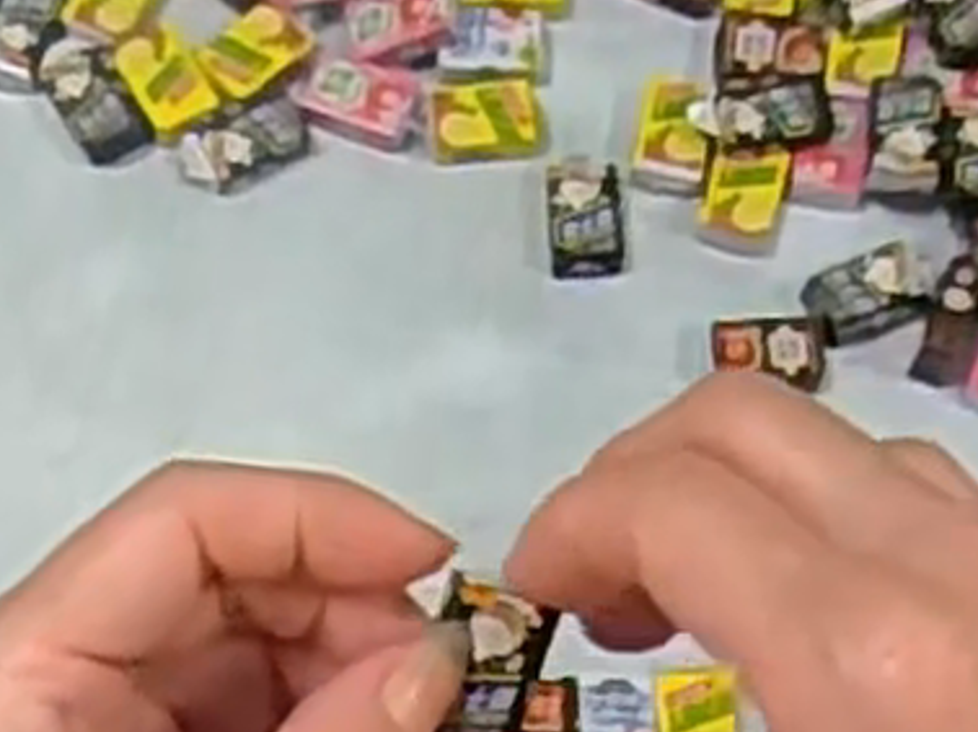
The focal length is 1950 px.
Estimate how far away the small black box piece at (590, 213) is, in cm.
45.8
